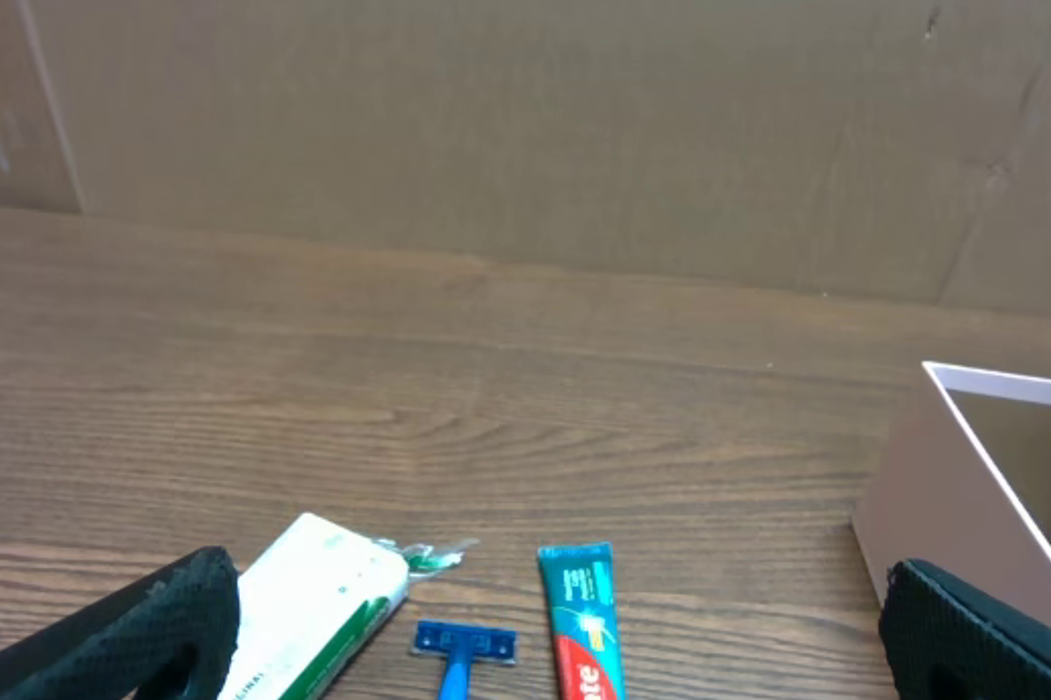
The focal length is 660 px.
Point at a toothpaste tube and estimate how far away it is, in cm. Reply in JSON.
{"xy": [575, 567], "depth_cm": 30.0}
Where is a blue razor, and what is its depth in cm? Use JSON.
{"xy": [471, 644], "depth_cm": 26.0}
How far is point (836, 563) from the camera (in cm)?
33.2
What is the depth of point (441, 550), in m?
0.312
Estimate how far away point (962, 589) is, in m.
0.081
